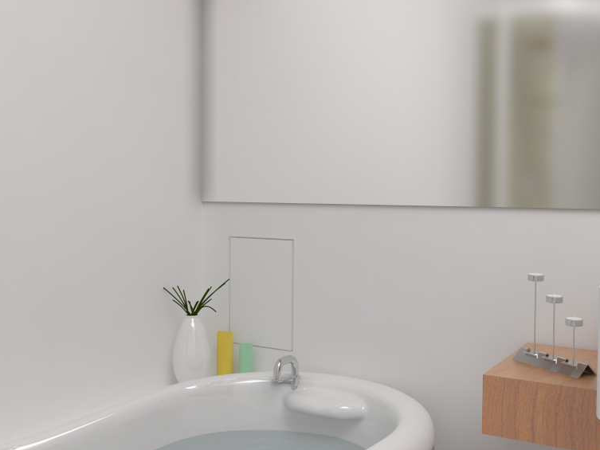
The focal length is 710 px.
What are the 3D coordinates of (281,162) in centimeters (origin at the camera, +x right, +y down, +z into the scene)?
(-5, -19, 209)

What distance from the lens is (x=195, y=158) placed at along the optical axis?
2.23 m

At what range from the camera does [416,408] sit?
167 cm

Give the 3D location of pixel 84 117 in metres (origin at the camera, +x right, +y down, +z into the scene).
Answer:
(-0.56, -0.28, 1.86)

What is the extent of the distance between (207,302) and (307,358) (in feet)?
1.10

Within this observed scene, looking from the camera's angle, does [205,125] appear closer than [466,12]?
No

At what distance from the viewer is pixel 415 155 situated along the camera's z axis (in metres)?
1.86

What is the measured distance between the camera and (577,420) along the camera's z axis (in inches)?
52.4

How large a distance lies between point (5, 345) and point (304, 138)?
0.95m

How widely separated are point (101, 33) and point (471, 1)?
97 cm

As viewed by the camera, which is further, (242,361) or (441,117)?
(242,361)

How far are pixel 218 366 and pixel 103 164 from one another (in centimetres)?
71

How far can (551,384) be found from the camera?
1.35m

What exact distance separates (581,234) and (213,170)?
1.12m

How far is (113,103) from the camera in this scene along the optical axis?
76.3 inches

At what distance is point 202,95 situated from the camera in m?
2.24

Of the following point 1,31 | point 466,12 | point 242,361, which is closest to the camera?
point 1,31

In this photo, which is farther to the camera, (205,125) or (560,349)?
(205,125)

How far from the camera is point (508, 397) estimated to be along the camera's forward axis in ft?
4.59

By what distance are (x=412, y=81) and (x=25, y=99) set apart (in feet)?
3.17

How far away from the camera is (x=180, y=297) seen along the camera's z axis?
2191 millimetres

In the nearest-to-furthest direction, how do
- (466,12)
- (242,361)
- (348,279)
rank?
(466,12) → (348,279) → (242,361)

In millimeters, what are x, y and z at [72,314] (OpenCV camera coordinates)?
(-583, 228, 1847)
